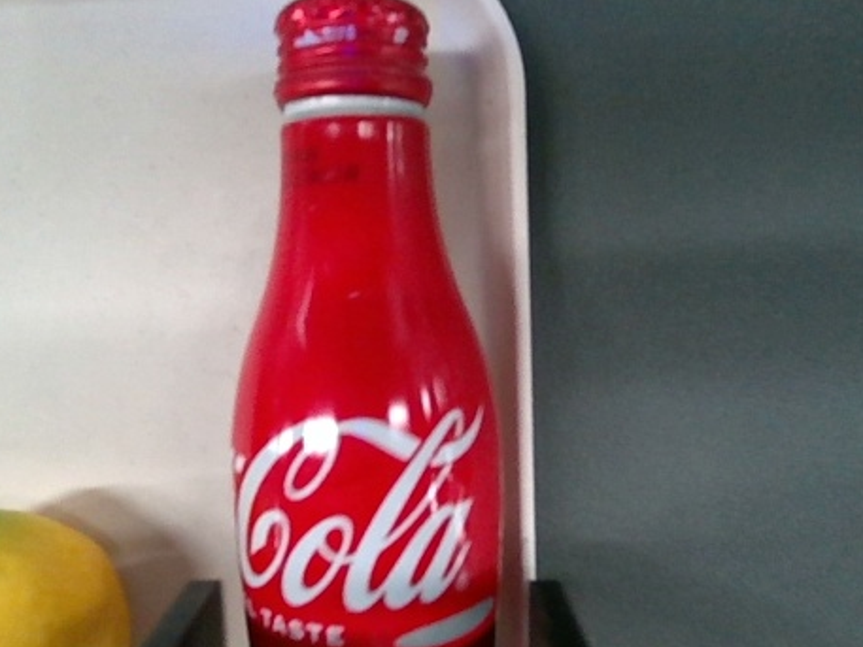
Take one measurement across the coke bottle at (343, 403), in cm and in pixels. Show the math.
Physical size: about 4.6 cm
Edges: (237, 407), (492, 399)
Size in pixels = sqrt((492 - 237)^2 + (407 - 399)^2) = 255 px
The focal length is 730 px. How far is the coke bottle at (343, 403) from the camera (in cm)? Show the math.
Distance = focal length * physical size / size in pixels = 730 * 4.6 / 255 = 13.2 cm
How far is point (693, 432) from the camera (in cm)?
17.4
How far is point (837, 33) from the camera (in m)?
0.161
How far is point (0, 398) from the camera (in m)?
0.172
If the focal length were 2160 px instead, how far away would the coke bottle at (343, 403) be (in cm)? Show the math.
Distance = focal length * physical size / size in pixels = 2160 * 4.6 / 255 = 39.0 cm
